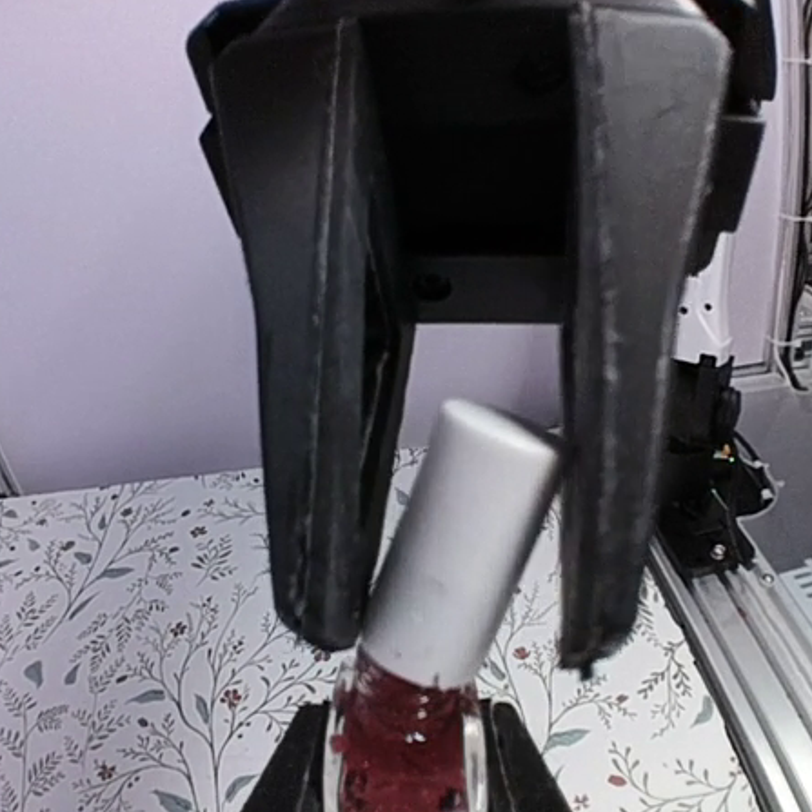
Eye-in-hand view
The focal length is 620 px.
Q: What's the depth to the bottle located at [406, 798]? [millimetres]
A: 65 millimetres.
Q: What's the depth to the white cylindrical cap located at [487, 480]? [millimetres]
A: 66 millimetres.
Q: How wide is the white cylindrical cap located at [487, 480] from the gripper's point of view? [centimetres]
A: 1.5 centimetres.
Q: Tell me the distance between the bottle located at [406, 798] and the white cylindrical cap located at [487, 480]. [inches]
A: 1.6 inches.
